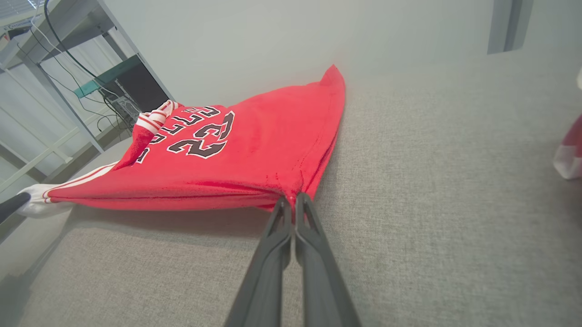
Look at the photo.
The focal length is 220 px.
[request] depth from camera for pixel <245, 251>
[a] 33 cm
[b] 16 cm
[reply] [b]
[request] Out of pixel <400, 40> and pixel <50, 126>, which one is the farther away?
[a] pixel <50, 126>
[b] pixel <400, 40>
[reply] [a]
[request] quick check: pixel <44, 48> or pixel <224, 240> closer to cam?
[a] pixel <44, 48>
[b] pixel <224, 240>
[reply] [b]
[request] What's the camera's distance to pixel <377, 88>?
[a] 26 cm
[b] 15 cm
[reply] [a]
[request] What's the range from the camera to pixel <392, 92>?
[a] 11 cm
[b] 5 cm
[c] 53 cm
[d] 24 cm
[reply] [d]
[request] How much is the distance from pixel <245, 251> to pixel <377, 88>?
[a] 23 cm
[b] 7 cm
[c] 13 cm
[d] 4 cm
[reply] [a]
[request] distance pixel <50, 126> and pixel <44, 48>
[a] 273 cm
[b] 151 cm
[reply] [b]
